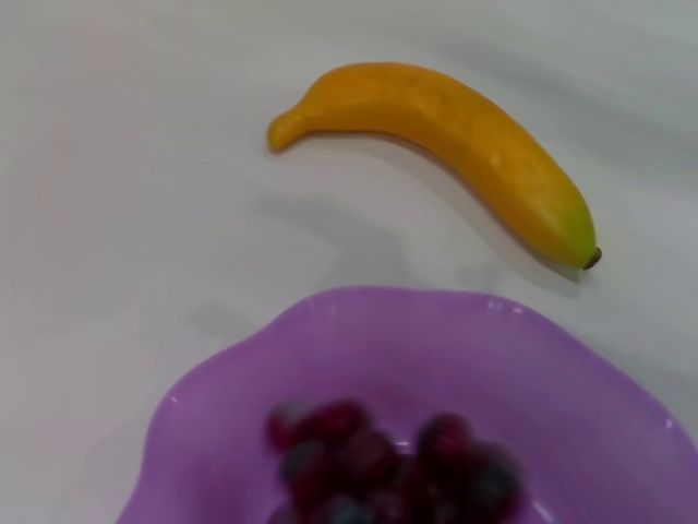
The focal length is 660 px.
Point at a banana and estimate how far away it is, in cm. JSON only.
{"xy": [418, 104], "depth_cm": 36.6}
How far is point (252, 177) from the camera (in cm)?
37.5
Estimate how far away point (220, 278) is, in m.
0.339
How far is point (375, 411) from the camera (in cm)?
28.0
